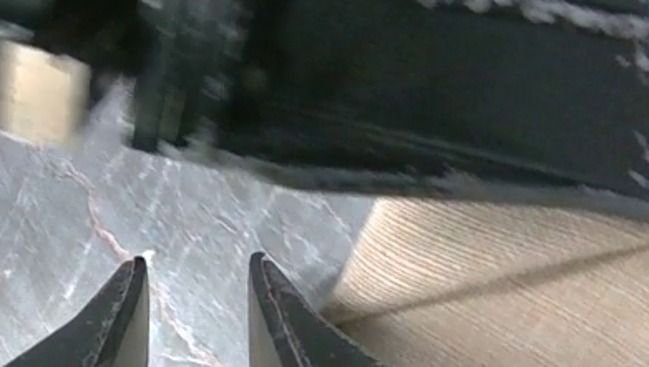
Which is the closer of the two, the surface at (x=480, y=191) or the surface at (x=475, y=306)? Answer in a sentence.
The surface at (x=480, y=191) is closer.

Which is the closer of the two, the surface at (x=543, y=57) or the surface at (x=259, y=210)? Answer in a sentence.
The surface at (x=543, y=57) is closer.

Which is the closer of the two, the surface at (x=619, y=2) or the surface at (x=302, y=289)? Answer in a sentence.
The surface at (x=619, y=2) is closer.

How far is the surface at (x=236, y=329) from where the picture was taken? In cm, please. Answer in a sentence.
It's about 17.2 centimeters away.

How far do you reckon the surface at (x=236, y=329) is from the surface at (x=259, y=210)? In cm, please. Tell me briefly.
~2.9 centimeters

